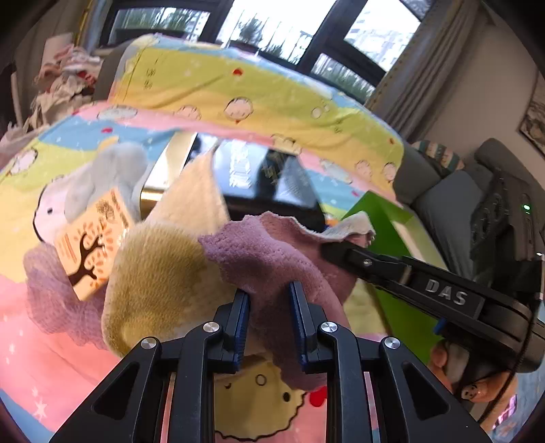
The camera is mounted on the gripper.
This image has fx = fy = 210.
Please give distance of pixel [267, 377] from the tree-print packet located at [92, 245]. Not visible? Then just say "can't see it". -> Close to 0.17 m.
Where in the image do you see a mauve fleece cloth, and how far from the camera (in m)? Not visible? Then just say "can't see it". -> [273, 252], 0.11 m
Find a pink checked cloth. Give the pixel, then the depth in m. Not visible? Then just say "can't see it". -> can't see it
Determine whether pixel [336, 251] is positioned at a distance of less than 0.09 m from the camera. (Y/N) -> N
